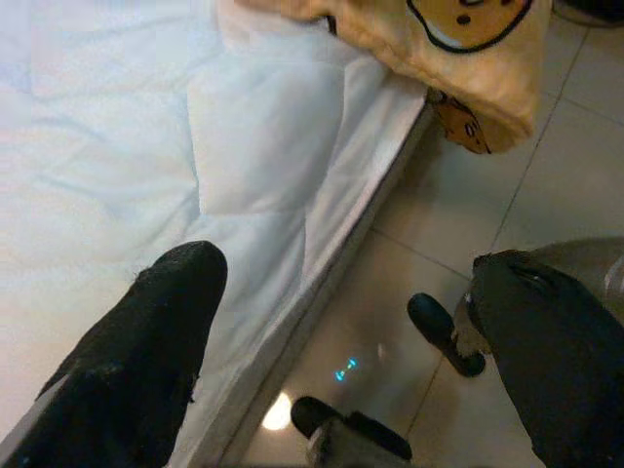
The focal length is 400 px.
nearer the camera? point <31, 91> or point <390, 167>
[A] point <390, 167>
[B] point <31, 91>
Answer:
[B]
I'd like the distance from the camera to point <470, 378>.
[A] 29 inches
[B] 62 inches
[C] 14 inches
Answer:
[A]
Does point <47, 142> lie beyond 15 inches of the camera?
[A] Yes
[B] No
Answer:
[B]
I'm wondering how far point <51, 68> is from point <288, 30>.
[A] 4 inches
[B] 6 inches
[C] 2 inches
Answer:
[B]
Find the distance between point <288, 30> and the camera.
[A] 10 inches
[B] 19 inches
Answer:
[A]
